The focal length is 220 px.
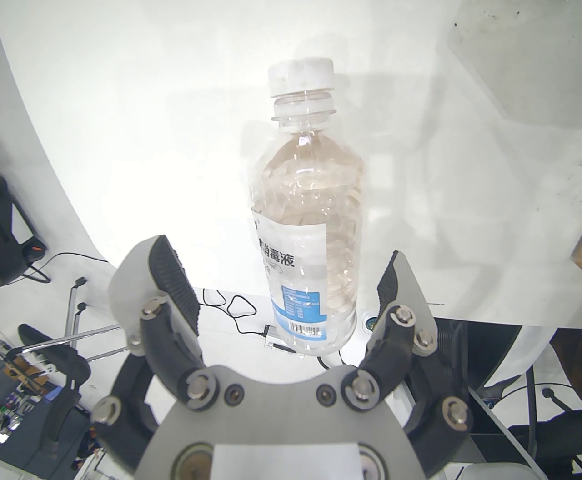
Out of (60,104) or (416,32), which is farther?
(60,104)

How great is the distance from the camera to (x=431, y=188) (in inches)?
5.45

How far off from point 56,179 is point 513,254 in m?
1.624

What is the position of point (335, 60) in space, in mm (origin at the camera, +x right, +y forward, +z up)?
(29, 114, 100)

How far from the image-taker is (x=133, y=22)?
12.1cm

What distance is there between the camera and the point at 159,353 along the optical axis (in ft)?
0.227

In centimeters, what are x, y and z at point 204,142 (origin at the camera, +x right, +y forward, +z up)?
(-5.6, 15.3, 7.1)

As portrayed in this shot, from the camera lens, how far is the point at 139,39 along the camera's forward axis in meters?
0.125

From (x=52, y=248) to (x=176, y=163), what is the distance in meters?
1.893

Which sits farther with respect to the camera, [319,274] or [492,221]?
[492,221]

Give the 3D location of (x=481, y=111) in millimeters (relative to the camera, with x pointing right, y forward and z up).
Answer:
(110, 111, 73)

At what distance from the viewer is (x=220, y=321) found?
1.317 m

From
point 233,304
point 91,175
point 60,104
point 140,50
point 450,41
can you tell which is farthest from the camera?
point 233,304

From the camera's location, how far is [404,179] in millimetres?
139

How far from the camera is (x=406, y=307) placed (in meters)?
0.087

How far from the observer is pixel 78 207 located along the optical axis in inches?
8.63

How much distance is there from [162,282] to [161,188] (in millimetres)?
120

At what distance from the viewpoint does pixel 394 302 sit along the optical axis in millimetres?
93

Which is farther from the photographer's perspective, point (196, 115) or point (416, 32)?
point (196, 115)

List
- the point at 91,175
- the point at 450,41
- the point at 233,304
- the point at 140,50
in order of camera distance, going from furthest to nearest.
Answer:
the point at 233,304 → the point at 91,175 → the point at 140,50 → the point at 450,41

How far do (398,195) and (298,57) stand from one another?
0.104 metres

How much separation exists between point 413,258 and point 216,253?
0.173 meters

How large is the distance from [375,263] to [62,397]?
1.881 m
